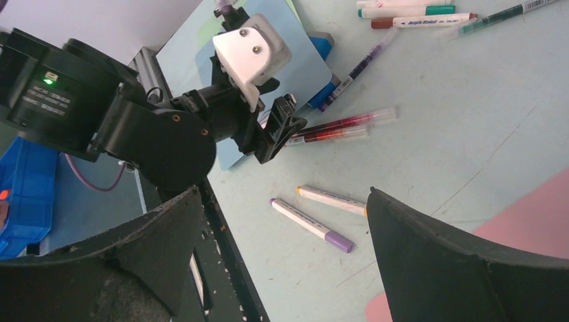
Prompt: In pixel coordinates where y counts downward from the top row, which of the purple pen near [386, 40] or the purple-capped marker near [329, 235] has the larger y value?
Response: the purple-capped marker

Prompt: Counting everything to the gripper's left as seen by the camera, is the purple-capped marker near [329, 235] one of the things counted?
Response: no

